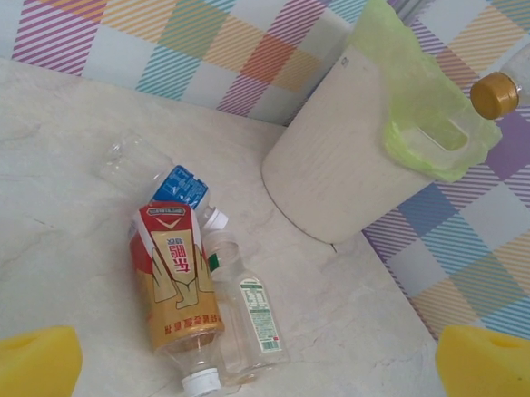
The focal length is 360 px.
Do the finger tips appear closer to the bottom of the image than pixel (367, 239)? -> yes
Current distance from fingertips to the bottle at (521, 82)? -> ~36.0 centimeters
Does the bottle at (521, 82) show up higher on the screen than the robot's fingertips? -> yes
